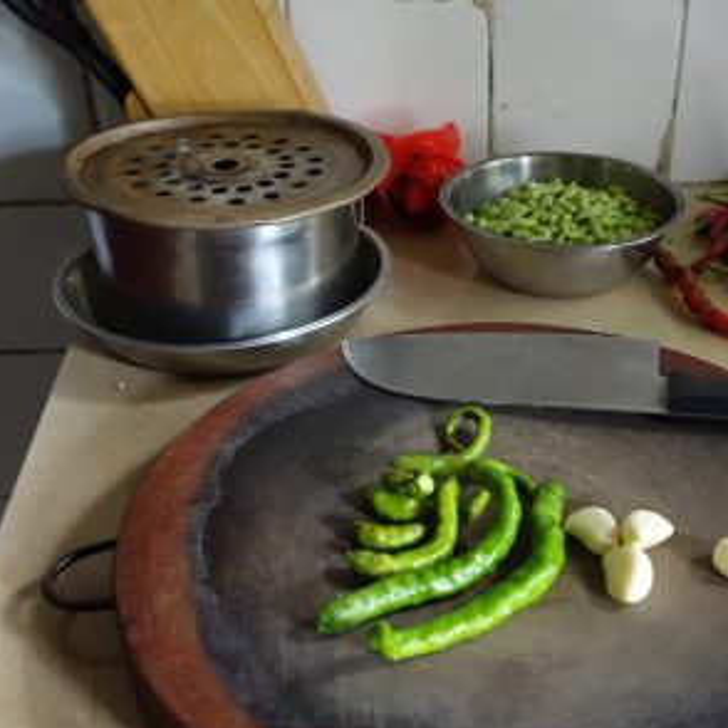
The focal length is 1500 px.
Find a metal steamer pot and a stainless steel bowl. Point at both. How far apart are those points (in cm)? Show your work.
Metal steamer pot: pixel (224, 221), depth: about 83.8 cm
Stainless steel bowl: pixel (221, 355), depth: about 87.9 cm
Difference in the image plane: about 7.3 cm
Depth difference = 87.9 - 83.8 = 4.1 cm
Distance = sqrt(difference in the image plane^2 + depth difference^2) = sqrt(7.3^2 + 4.1^2) = 8.4 cm
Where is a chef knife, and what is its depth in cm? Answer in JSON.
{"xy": [605, 382], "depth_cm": 86.5}
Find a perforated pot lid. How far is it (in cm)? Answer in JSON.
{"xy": [224, 169], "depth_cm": 90.8}
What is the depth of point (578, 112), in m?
1.150
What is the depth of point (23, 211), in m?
1.121
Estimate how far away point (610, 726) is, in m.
0.681
